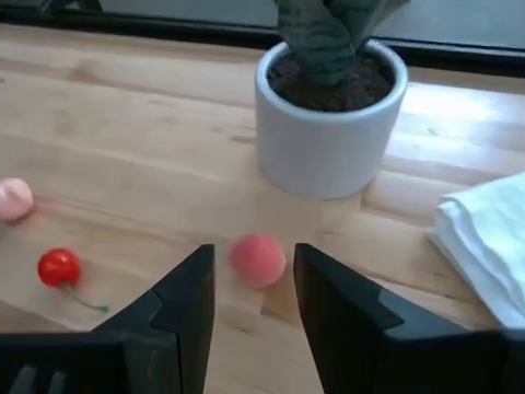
the round pink ball located at x=257, y=261 measured width:
3.0 centimeters.
